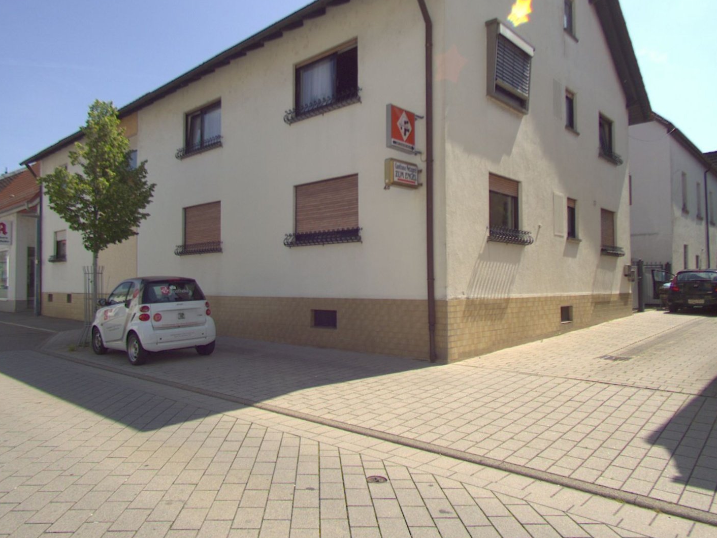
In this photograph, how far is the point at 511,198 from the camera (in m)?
11.2

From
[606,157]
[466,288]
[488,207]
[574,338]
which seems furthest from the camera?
[606,157]

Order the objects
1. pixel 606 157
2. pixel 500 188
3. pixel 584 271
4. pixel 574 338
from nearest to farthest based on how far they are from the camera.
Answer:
1. pixel 500 188
2. pixel 574 338
3. pixel 584 271
4. pixel 606 157

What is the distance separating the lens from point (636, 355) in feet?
29.6

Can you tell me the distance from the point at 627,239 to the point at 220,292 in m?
12.7

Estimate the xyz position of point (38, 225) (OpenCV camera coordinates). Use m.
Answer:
(-14.49, -1.90, 22.26)

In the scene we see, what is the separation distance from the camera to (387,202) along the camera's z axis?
9.65 metres

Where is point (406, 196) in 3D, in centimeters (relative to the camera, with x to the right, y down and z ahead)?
(88, -129, 935)

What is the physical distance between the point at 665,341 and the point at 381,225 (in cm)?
645

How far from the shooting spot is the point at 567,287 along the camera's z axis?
12.7 meters

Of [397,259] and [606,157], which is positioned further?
[606,157]

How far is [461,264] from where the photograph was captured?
29.6 feet

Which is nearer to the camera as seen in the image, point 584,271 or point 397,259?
point 397,259

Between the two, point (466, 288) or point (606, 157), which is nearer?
point (466, 288)

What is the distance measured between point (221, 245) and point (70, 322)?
9347mm

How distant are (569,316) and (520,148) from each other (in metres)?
4.56

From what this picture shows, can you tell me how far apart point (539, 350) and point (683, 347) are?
284 cm

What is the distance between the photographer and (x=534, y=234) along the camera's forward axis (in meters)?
11.3

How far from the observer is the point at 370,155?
994cm

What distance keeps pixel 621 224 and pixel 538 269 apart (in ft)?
21.0

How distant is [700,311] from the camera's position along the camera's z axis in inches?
694

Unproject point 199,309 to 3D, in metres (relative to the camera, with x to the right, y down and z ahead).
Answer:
(-3.02, 0.74, 9.53)

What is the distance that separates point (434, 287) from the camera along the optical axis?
881cm
